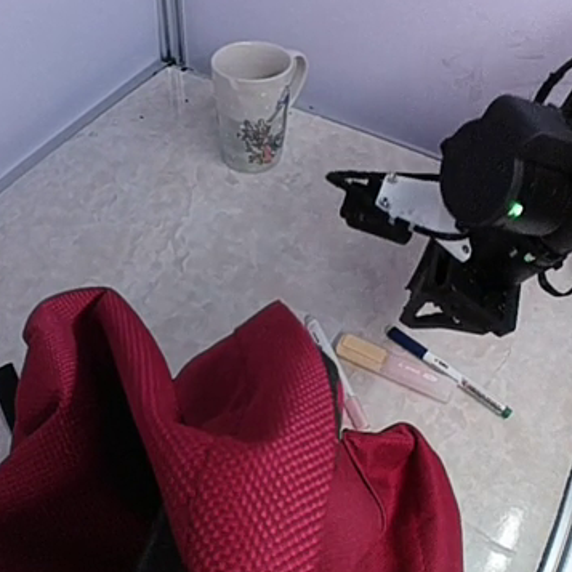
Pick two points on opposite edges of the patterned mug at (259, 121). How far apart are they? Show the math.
Physical size ≈ 15.6 cm
Endpoints: (259, 42), (259, 170)
Apparent size = 170 − 42 = 128 px
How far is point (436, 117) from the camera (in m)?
0.75
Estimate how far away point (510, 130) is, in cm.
24.8
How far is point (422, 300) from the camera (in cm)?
38.5
